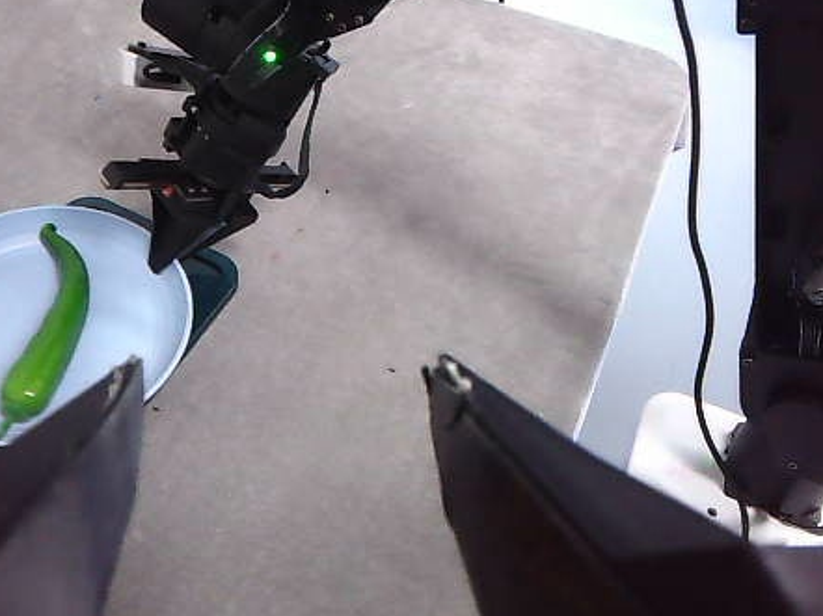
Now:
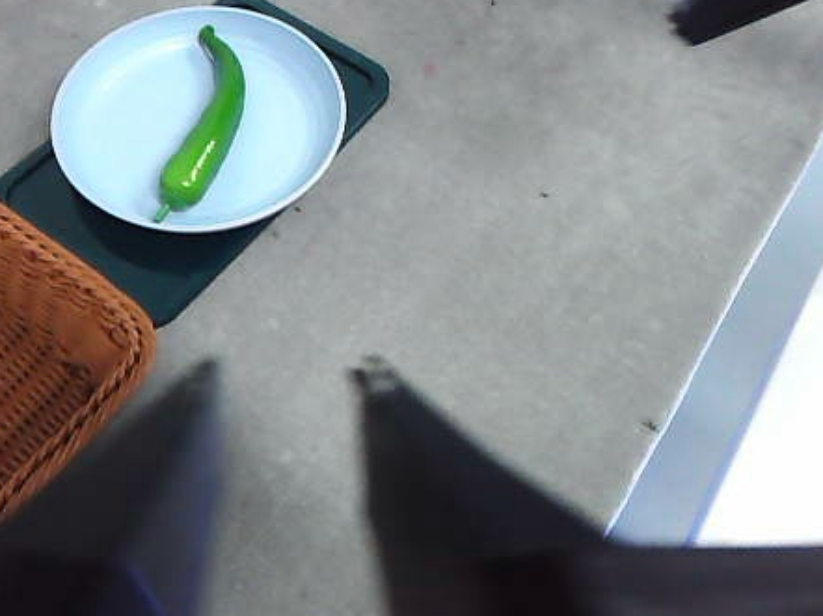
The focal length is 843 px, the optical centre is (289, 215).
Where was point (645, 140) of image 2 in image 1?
[474, 309]
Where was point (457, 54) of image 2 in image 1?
[298, 241]
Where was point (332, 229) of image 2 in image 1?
[192, 426]
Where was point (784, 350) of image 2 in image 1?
hidden
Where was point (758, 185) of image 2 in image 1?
[577, 342]
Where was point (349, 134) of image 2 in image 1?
[202, 327]
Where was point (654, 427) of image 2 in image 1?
hidden
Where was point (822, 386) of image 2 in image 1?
hidden
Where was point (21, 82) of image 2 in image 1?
out of view
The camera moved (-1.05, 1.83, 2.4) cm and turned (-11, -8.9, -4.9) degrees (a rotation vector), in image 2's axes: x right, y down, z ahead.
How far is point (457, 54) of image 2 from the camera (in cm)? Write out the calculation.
Match in image 1: (298, 241)
Lens distortion: small
With the camera's turn undone = (298, 241) rotated by (11, 8.9, 4.9) degrees = (436, 83)
Shift in y = 83 - 54 = 29 px
Pixels from centre = 83 - 215 = -132 px
Depth = (focal length × move down - pixels from centre × move ahead) / shift = (843 × 1.83 - (-132) × 2.4) / 29 = (1542.69 - (-316.8)) / 29 = 1859.49 / 29 = 64.1 cm
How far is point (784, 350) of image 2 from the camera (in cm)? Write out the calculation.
Match in image 1: hidden, so can't triangulate
Depth ≈ 50.9 cm
